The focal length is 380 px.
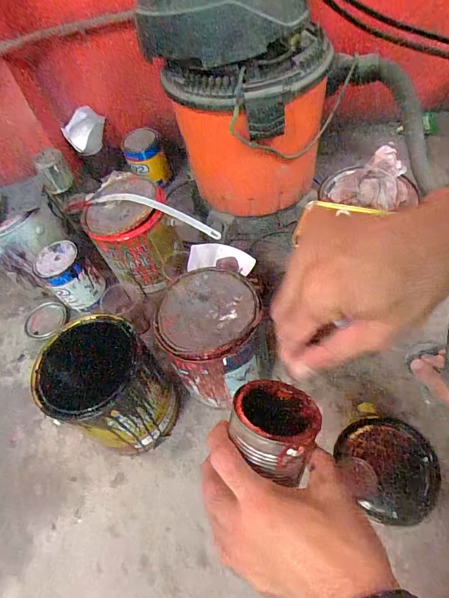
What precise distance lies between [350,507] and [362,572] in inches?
1.75

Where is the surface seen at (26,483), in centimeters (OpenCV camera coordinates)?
(-32.4, 30.2, 61.5)

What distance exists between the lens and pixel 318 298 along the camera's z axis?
0.753ft

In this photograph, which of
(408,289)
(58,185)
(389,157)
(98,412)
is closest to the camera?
(408,289)

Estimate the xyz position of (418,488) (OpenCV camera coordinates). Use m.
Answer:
(0.283, 0.277, 0.548)

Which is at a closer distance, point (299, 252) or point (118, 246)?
point (299, 252)

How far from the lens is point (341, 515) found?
26.0 cm

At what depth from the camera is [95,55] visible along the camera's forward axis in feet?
2.717

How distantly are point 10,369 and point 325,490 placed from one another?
678 mm

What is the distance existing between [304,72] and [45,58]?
60.7 centimetres

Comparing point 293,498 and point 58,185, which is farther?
point 58,185

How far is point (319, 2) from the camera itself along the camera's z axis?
22.81 inches

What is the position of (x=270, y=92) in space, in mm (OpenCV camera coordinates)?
(71, -321, 585)

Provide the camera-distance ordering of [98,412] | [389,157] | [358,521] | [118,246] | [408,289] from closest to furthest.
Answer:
1. [408,289]
2. [358,521]
3. [98,412]
4. [389,157]
5. [118,246]

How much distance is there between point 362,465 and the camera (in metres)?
0.571

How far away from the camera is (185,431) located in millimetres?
640

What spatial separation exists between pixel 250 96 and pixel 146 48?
0.182 m

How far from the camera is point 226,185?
2.538 feet

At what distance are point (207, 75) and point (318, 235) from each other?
47.4 centimetres

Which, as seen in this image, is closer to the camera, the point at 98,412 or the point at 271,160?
the point at 98,412

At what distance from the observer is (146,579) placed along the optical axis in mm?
528

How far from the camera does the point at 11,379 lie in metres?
0.730

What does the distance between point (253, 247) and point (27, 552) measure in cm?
68.8
